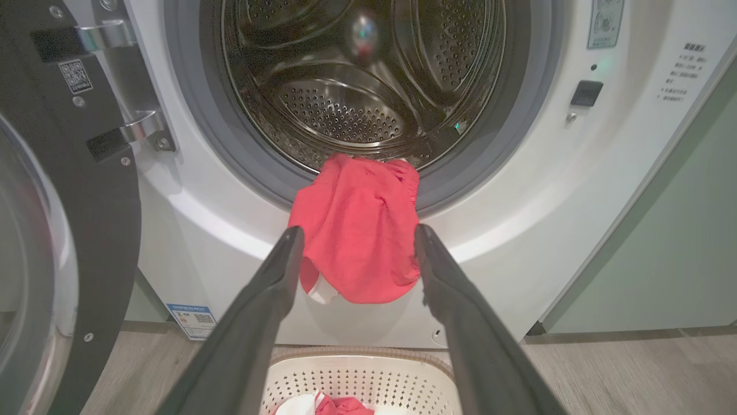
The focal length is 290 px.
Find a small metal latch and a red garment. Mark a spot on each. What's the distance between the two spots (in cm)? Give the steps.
Small metal latch: pixel (139, 130), depth ≈ 25.4 cm
Red garment: pixel (354, 214), depth ≈ 32.4 cm
Offset in the image plane ≈ 20.9 cm
Depth offset = 32.4 − 25.4 = 7.0 cm
Total distance = √(offset in the image plane² + depth offset²) = √(20.9² + 7.0²) = 22.0 cm
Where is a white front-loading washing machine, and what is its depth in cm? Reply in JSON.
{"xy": [533, 97], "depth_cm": 25.5}
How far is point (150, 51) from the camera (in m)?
0.235
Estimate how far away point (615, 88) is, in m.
0.247
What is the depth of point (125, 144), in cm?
24.6
